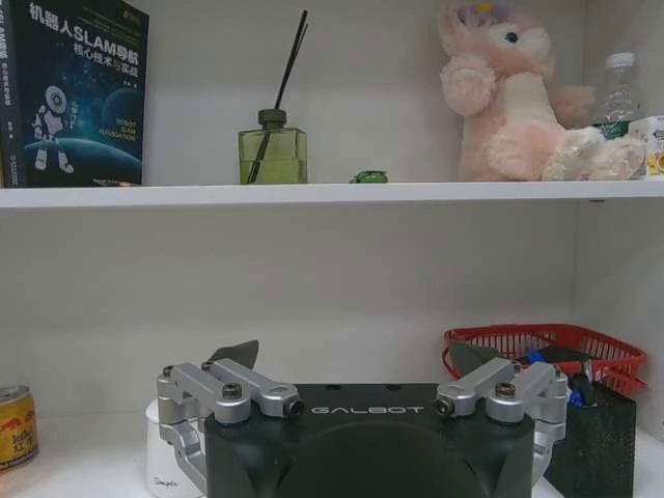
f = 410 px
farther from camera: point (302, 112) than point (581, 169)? yes
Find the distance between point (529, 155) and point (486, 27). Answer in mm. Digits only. 216
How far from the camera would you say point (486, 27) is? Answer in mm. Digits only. 556
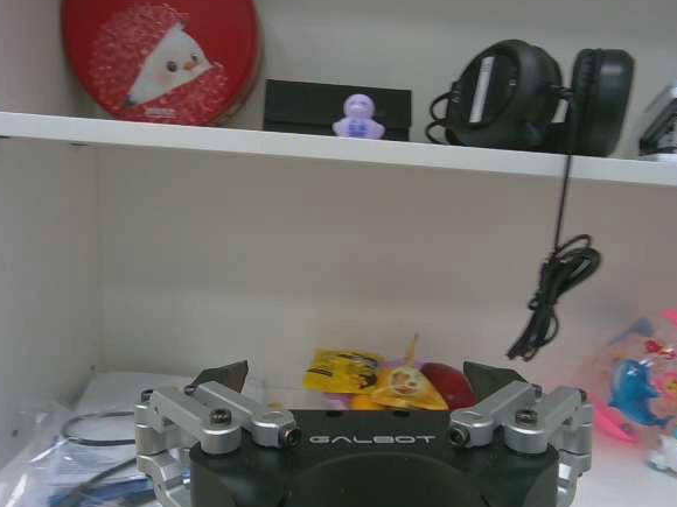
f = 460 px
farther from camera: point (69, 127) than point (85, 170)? no
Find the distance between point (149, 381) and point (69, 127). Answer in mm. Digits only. 365
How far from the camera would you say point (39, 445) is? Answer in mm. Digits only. 481
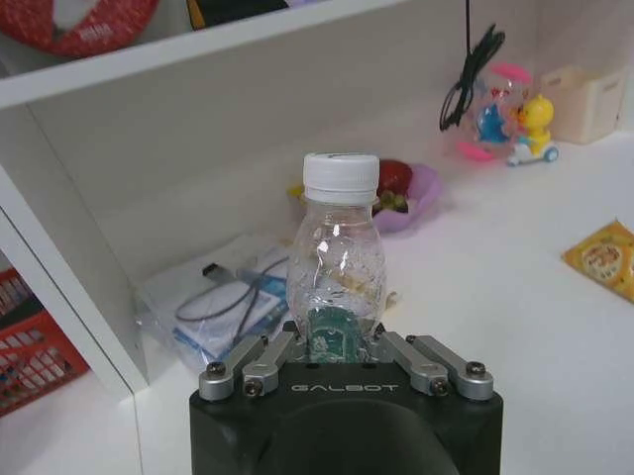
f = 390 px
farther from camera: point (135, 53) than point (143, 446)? no
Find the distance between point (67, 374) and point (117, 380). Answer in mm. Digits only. 101
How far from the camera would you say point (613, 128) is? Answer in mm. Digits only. 771
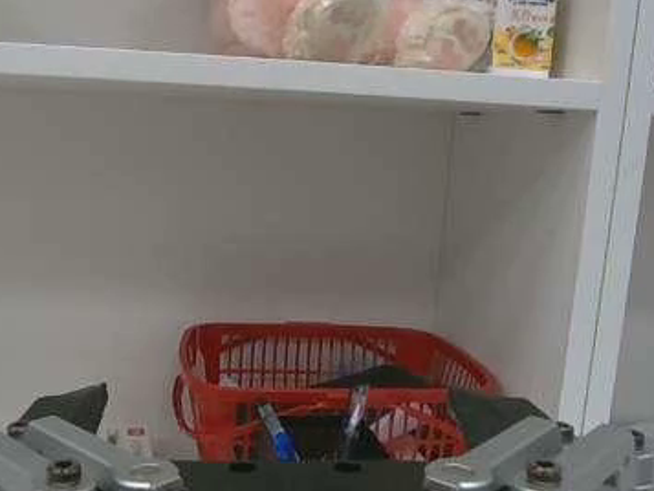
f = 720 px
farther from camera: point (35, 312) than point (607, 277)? yes
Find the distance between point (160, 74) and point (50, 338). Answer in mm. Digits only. 351
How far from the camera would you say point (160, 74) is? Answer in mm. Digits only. 415
